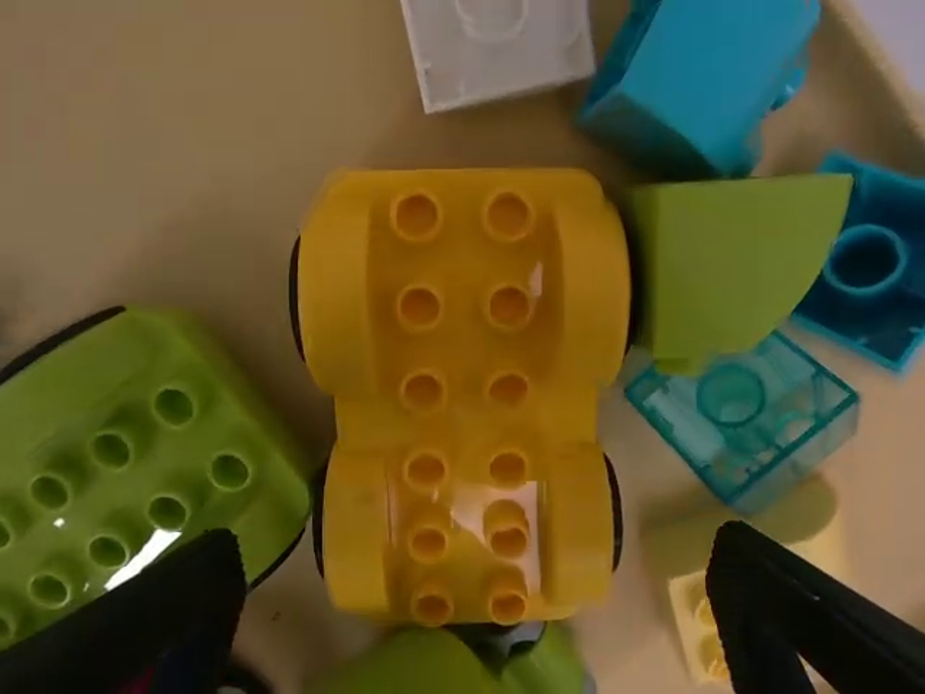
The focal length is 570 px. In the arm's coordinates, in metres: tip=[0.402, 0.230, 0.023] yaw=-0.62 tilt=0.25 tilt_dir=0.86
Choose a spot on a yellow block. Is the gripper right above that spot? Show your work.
Yellow block: pixel (464, 295)
Spot straight below the gripper: (475, 504)
Error right in the picture: about -0.002 m
Error up in the picture: about 0.042 m
Picture right, in the arm's axes = (cos(yaw), sin(yaw)) = (cos(-0.62), sin(-0.62)) = (0.814, -0.581)
Picture up, in the arm's axes = (-sin(yaw), cos(yaw)) = (0.581, 0.814)
Move = error right * picture right + error up * picture up = -0.002 * (0.814, -0.581) + 0.042 * (0.581, 0.814) = (0.023, 0.035) m
New position = tip + move = (0.402, 0.230) + (0.023, 0.035) = (0.425, 0.265) m
Distance to move = sqrt(0.023^2 + 0.035^2) = 0.042 m
Lined up (within 0.02 m)? 0.042 >= 0.02, so no
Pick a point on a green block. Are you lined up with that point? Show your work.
Green block: pixel (730, 252)
Spot straight below the gripper: (475, 504)
Error right in the picture: about 0.043 m
Error up in the picture: about 0.050 m
Picture right, in the arm's axes = (cos(yaw), sin(yaw)) = (cos(-0.62), sin(-0.62)) = (0.814, -0.581)
Picture up, in the arm's axes = (-sin(yaw), cos(yaw)) = (0.581, 0.814)
Move = error right * picture right + error up * picture up = 0.043 * (0.814, -0.581) + 0.050 * (0.581, 0.814) = (0.064, 0.016) m
New position = tip + move = (0.402, 0.230) + (0.064, 0.016) = (0.466, 0.246) m
Distance to move = sqrt(0.064^2 + 0.016^2) = 0.066 m
Lined up (within 0.02 m)? 0.066 >= 0.02, so no
